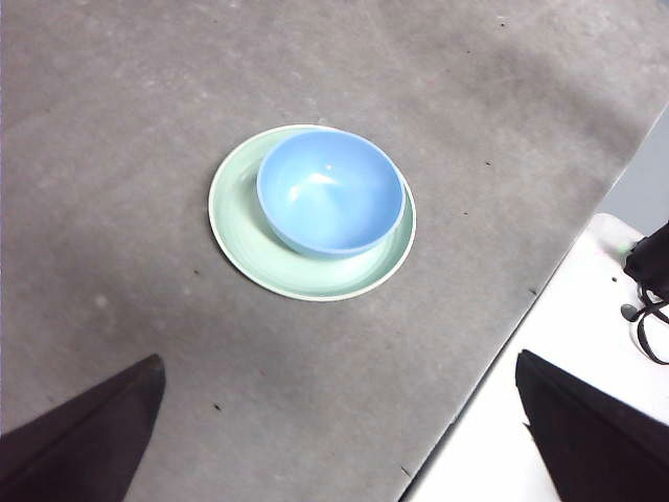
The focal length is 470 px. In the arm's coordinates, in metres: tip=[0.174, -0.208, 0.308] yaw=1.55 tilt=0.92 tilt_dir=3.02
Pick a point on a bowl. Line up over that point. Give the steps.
Bowl: pixel (331, 190)
Spot straight below the gripper: (298, 486)
Error right in the image ≈ 0.022 m
Error up in the image ≈ 0.269 m
Image right, in the arm's axes = (cos(yaw), sin(yaw)) = (cos(1.55), sin(1.55)) = (0.021, 1.000)
Image up, in the arm's axes = (-sin(yaw), cos(yaw)) = (-1.000, 0.021)
Move = error right × image right + error up × image up = 0.022 × (0.021, 1.000) + 0.269 × (-1.000, 0.021) = (-0.269, 0.028) m
Goal = tip + move = (0.174, -0.208) + (-0.269, 0.028) = (-0.095, -0.180) m
Distance to move = √((-0.269)² + 0.028²) = 0.270 m
Already lined up (within 0.02 m)? 0.270 ≥ 0.02, so no
